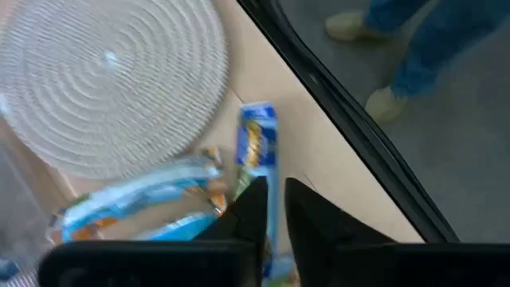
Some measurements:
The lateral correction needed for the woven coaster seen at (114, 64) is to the left.
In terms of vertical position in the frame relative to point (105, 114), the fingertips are further down.
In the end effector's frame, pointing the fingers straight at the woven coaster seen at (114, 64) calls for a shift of 14 centimeters to the left and 5 centimeters up.
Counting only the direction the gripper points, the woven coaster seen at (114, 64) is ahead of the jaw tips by 15 centimeters.
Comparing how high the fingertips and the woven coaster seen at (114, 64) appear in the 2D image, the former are lower.
